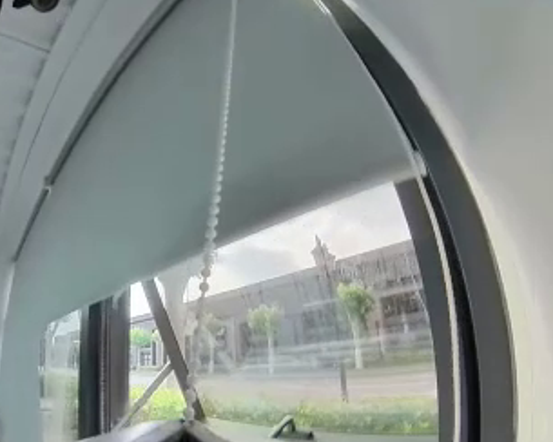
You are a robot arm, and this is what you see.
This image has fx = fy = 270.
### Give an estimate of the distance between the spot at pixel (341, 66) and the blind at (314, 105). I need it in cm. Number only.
7.9

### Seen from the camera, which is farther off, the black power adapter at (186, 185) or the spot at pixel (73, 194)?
Not in view

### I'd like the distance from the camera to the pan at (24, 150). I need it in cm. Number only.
No pan in view

